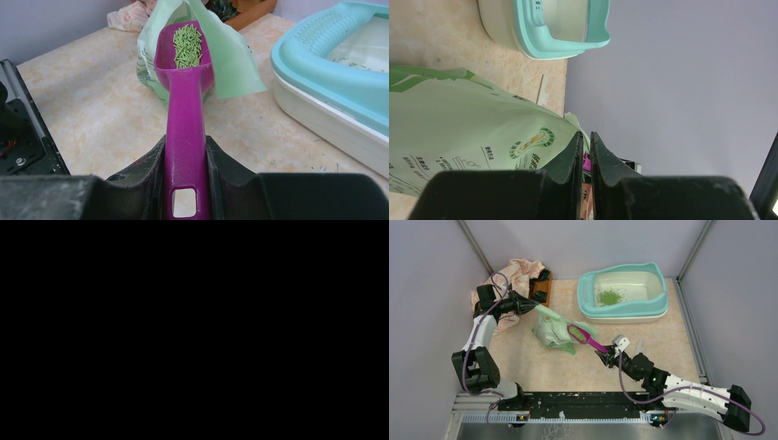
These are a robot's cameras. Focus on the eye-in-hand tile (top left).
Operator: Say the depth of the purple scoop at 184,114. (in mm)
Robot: 123 millimetres
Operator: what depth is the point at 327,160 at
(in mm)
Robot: 329 millimetres
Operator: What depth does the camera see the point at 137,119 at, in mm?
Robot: 406 millimetres
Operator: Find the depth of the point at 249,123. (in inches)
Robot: 15.1 inches
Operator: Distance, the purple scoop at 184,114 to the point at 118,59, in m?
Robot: 0.484 metres
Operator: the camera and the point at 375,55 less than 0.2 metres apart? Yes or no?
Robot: no
